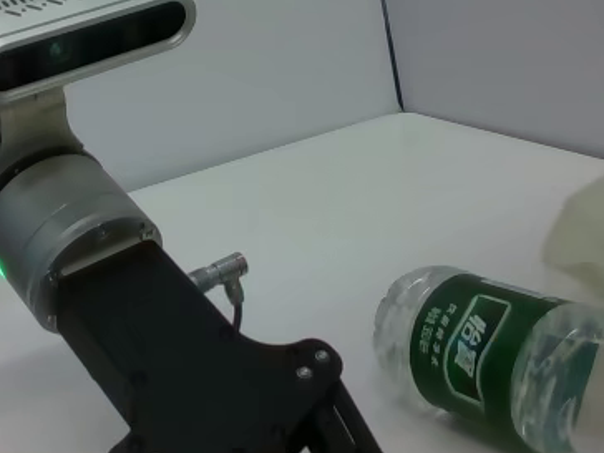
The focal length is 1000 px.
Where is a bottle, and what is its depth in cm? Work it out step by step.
Location: (576, 382)
Opposite edges: (534, 451), (591, 308)
Size in pixels = √((591 − 534)² + (451 − 308)²) = 154 px
Actual size ≈ 5.8 cm
Depth = focal length × actual size / size in pixels = 1000 × 5.8 / 154 = 37.7 cm
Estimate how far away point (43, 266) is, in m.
0.366
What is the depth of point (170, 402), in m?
0.310
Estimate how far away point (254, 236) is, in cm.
71.0
